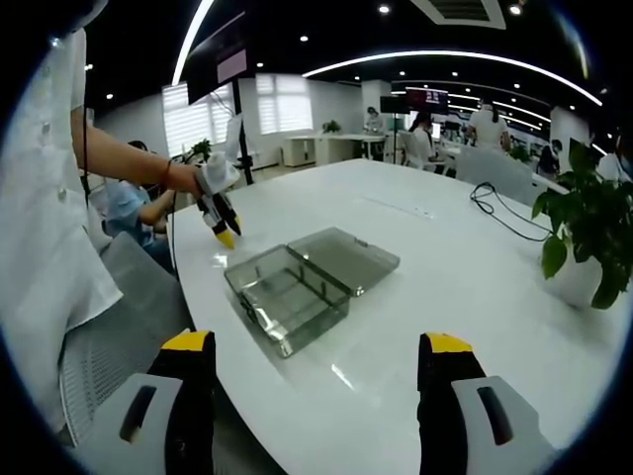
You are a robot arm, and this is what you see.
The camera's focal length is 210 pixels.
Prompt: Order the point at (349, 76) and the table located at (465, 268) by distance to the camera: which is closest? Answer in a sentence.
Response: In this photo, of the point at (349, 76) and the table located at (465, 268), the one closer to the camera is the table located at (465, 268).

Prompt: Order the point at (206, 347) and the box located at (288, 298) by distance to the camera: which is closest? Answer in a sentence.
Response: In this photo, of the point at (206, 347) and the box located at (288, 298), the one closer to the camera is the point at (206, 347).

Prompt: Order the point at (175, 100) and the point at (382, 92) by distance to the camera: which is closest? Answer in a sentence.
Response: In this photo, of the point at (175, 100) and the point at (382, 92), the one closer to the camera is the point at (175, 100).

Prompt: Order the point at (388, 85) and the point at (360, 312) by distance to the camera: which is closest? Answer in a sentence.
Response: In this photo, of the point at (388, 85) and the point at (360, 312), the one closer to the camera is the point at (360, 312).

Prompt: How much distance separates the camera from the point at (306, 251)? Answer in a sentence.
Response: The distance from the camera to the point at (306, 251) is 36.1 centimetres.

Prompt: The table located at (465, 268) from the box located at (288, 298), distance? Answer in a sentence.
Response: Going straight from the table located at (465, 268) to the box located at (288, 298) covers 32.6 centimetres.

